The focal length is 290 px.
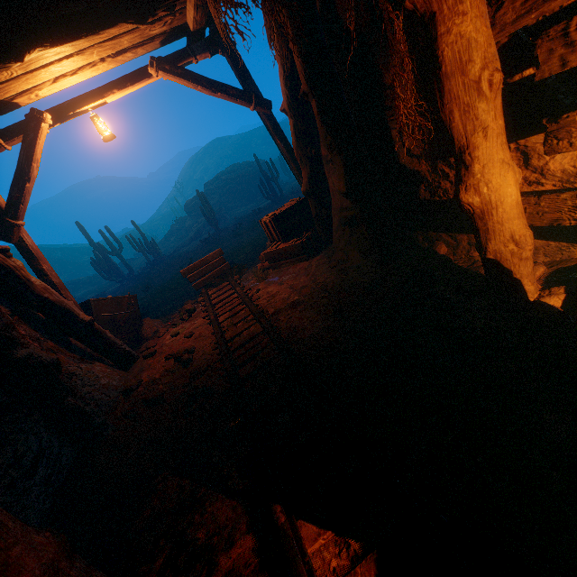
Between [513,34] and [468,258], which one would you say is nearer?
[513,34]

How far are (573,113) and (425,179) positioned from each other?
1781mm

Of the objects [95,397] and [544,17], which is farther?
[95,397]

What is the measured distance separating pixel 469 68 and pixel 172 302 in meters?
10.5

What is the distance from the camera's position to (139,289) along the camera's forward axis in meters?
15.8

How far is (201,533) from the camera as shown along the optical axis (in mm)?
2080

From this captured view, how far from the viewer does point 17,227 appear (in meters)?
4.78

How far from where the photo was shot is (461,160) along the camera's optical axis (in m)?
2.19

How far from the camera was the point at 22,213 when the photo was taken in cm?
477

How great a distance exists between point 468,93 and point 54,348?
17.9 ft

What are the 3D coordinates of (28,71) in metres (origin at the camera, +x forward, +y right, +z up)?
(3.98, -3.59, 2.99)

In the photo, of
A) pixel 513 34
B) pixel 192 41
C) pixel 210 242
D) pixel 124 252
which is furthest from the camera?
pixel 124 252

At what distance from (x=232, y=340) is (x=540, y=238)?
407 cm

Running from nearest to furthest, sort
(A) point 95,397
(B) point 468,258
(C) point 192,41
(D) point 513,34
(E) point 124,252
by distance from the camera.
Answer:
(D) point 513,34 → (B) point 468,258 → (A) point 95,397 → (C) point 192,41 → (E) point 124,252

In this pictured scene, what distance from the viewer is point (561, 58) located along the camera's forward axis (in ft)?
5.53

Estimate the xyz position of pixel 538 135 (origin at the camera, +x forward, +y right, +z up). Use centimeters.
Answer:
(237, 206, 126)

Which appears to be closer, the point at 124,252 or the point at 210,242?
the point at 210,242

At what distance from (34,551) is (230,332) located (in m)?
3.21

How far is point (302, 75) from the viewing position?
344 cm

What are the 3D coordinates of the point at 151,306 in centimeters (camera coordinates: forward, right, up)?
(1158, -548, -71)

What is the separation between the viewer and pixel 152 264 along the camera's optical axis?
2338 centimetres

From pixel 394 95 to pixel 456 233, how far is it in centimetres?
212

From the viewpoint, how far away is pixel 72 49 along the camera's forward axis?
3951mm
